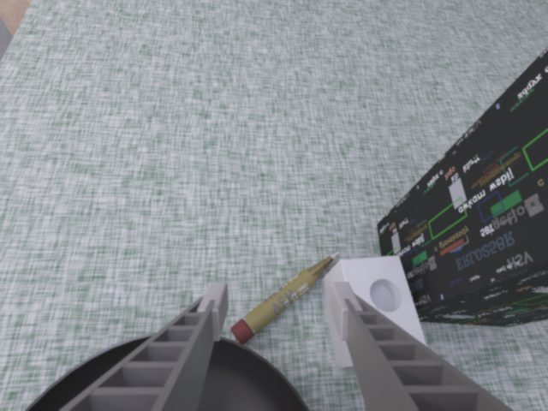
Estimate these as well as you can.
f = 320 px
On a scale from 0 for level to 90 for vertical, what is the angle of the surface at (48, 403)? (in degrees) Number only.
69
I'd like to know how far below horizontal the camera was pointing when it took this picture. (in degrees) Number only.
60
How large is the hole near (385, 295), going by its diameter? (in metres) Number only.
0.02
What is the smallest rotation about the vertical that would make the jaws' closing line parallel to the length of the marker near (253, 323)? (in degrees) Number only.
39
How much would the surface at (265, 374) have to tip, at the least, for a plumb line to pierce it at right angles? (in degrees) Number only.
61
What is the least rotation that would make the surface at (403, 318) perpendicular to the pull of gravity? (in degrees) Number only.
0
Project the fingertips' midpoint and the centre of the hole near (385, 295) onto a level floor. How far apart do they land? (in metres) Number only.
0.09
